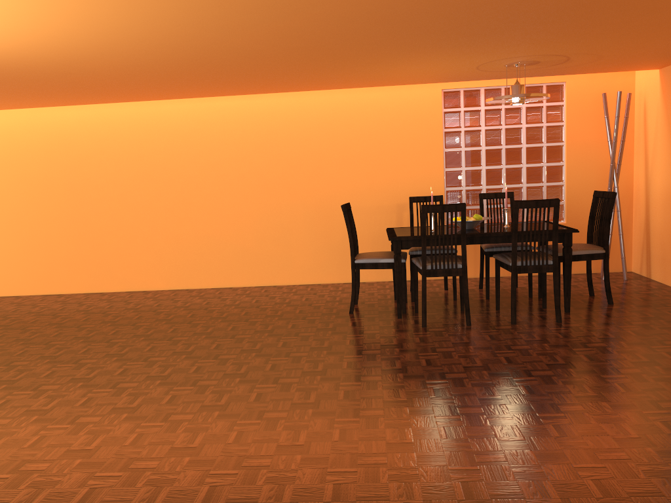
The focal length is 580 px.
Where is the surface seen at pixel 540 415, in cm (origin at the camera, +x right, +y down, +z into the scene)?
(84, 67, 239)

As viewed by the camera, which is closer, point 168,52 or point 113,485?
point 113,485

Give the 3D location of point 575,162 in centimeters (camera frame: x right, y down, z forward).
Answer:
(214, -80, 519)

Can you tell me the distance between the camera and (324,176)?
17.5 feet

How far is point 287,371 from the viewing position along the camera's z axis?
10.1ft

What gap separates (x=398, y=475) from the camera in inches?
77.8

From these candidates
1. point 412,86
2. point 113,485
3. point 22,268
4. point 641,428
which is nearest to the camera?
point 113,485

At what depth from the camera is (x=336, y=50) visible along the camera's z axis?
3.27m

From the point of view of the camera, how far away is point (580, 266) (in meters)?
5.31

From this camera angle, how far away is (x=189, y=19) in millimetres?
2496

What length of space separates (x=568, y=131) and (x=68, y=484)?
4.72 meters

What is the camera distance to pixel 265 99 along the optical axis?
17.3 ft

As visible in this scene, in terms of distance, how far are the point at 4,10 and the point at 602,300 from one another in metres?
4.04

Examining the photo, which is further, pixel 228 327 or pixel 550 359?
pixel 228 327

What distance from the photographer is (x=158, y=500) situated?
1.90 meters

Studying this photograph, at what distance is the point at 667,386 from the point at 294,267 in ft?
11.3

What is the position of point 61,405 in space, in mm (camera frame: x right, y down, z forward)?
(-1310, 734, 2776)

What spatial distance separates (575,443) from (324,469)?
930mm

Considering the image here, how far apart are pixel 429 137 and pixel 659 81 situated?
1.87m

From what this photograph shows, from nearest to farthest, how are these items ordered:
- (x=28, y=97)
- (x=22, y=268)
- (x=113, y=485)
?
(x=113, y=485) < (x=28, y=97) < (x=22, y=268)

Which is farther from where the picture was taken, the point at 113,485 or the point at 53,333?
the point at 53,333

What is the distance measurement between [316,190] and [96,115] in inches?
84.7

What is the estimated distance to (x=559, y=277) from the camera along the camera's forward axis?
4075 millimetres
